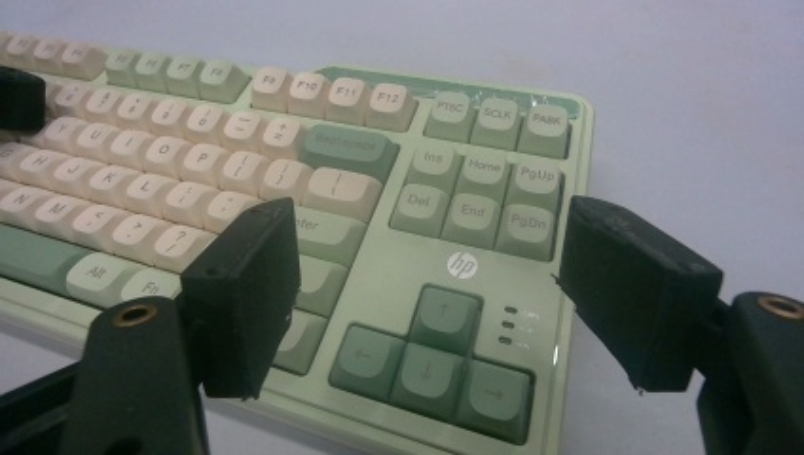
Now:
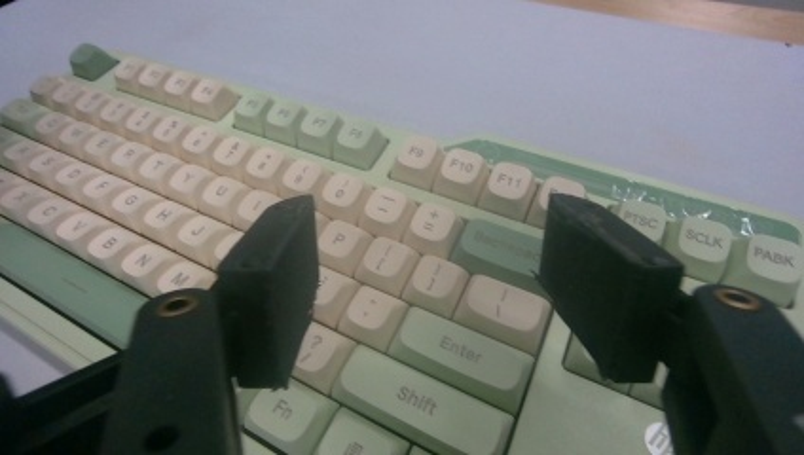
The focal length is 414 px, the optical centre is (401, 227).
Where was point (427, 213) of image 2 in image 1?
[277, 126]
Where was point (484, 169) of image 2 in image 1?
[325, 85]
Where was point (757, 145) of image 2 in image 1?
[583, 56]
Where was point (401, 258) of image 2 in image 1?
[254, 164]
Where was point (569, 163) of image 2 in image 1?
[404, 76]
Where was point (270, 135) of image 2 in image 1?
[143, 86]
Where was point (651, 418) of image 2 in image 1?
[455, 250]
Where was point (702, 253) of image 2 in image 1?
[496, 124]
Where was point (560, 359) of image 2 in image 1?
[386, 221]
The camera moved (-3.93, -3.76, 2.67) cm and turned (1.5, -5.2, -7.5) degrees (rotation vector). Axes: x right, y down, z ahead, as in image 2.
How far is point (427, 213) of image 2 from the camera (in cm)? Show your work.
In image 1: (277, 126)
Lens distortion: small
Without the rotation = (277, 126) rotated by (-1.5, 5.2, 7.5) degrees = (331, 127)
Disparity in x = 331 − 427 = -96 px
Pixels from centre = 331 − 401 = -70 px
Depth = (focal length × move right − pixels from centre × move ahead) ÷ disparity = (414 × (-3.93) − (-70) × 2.67) ÷ (-96) = (-1627.02 − (-186.9)) ÷ (-96) = -1440.12 ÷ (-96) = 15.0 cm
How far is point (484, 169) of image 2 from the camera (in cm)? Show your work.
In image 1: (325, 85)
Lens distortion: small
Without the rotation = (325, 85) rotated by (-1.5, 5.2, 7.5) degrees = (382, 92)
Disparity in x = 382 − 484 = -102 px
Pixels from centre = 382 − 401 = -19 px
Depth = (focal length × move right − pixels from centre × move ahead) ÷ disparity = (414 × (-3.93) − (-19) × 2.67) ÷ (-102) = (-1627.02 − (-50.73)) ÷ (-102) = -1576.29 ÷ (-102) = 15.5 cm
